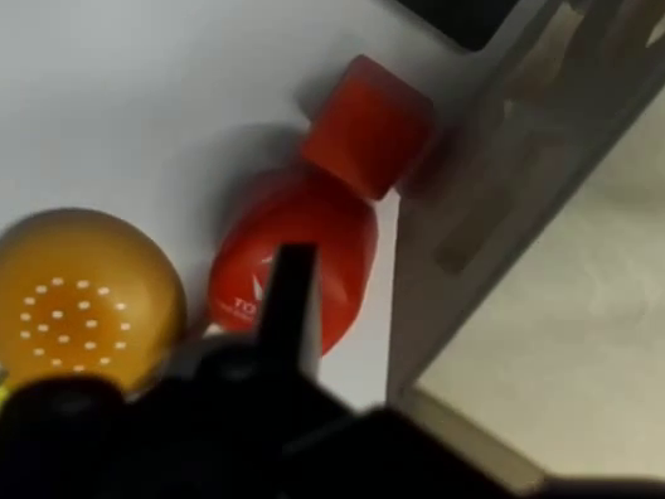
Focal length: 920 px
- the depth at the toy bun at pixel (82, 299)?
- Depth: 30.5 cm.
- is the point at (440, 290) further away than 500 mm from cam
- No
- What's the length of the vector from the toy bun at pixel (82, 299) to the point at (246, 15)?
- Around 10.5 cm.
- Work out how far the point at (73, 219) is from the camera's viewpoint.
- The depth is 30.7 cm.
